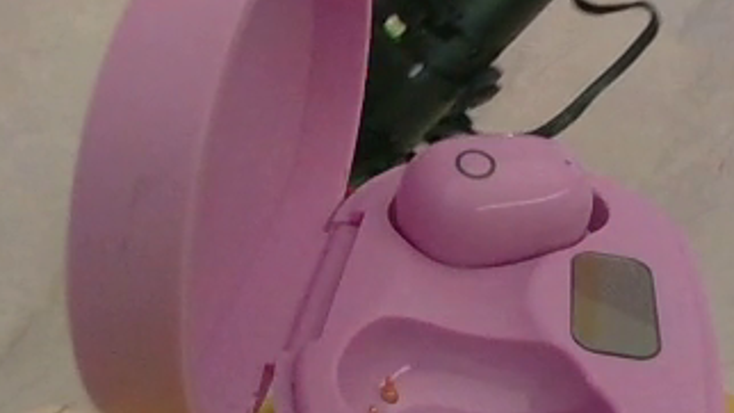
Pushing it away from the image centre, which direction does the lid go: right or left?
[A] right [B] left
B
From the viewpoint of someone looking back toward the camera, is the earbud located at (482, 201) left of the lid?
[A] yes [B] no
A
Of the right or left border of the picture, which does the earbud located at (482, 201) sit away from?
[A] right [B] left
B
